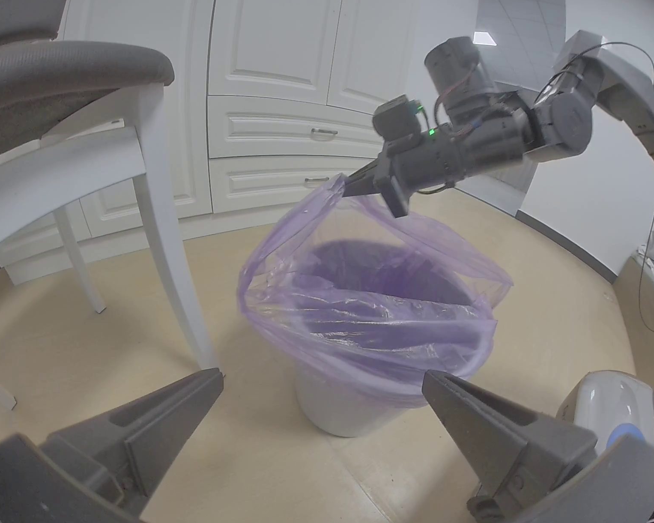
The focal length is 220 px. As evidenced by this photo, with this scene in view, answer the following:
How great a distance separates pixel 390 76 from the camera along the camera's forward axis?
737mm

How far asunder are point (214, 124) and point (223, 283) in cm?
45.1

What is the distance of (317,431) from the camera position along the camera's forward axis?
29.6 cm

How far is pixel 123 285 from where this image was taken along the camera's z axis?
461 mm

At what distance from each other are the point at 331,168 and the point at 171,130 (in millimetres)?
580

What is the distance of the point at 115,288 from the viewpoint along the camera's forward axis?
0.446 metres

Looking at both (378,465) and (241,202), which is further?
(241,202)

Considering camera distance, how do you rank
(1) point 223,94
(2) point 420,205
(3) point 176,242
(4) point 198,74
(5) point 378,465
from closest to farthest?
(3) point 176,242 < (5) point 378,465 < (4) point 198,74 < (1) point 223,94 < (2) point 420,205

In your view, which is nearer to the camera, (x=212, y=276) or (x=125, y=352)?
(x=125, y=352)

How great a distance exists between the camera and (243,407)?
1.010 feet

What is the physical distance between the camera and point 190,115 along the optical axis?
0.478m

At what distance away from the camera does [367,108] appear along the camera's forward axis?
77.5cm

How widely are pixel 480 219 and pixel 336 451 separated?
1.654 m

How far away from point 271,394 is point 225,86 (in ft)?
2.473

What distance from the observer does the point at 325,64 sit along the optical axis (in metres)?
0.593

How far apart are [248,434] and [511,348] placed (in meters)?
0.650

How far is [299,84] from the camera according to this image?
1.940ft

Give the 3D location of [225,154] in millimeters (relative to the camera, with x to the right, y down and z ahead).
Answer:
(-307, -325, 596)

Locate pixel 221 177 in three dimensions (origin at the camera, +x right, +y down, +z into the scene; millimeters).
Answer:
(-332, -266, 631)

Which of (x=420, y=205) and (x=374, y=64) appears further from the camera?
(x=420, y=205)

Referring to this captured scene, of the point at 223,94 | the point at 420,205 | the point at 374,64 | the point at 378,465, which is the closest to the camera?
the point at 378,465

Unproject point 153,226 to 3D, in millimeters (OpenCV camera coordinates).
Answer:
(-153, -31, 164)

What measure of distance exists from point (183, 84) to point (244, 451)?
80.8 cm
